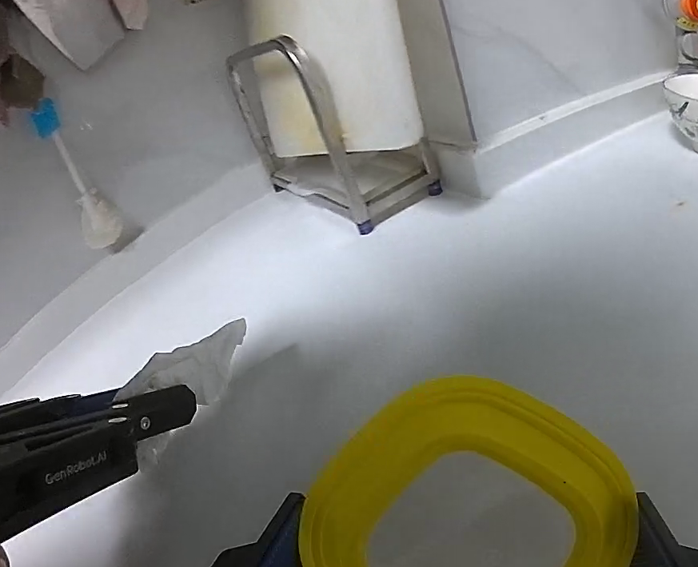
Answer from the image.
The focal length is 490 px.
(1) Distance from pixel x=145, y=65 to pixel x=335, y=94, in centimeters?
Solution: 26.0 cm
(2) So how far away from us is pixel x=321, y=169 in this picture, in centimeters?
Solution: 47.9 cm
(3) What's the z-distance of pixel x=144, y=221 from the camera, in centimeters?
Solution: 51.8 cm
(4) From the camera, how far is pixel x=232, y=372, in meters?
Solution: 0.308 m
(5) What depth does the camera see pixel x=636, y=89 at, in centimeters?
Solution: 40.6 cm
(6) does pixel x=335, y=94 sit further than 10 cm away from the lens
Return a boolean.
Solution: True
